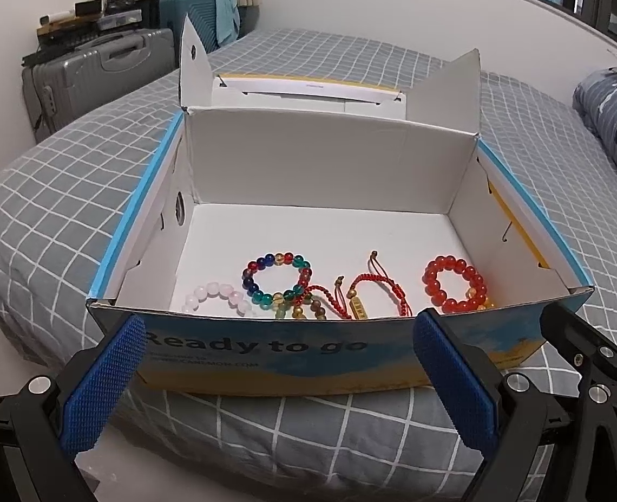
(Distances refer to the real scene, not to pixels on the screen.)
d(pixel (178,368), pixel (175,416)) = 3.4 inches.
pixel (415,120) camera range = 20.0 inches.
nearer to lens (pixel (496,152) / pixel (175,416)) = Pixel (175,416).
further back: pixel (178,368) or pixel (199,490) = Pixel (199,490).
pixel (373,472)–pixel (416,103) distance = 20.7 inches.
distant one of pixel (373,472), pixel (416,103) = Pixel (416,103).
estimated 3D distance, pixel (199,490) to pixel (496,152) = 39.3 inches.
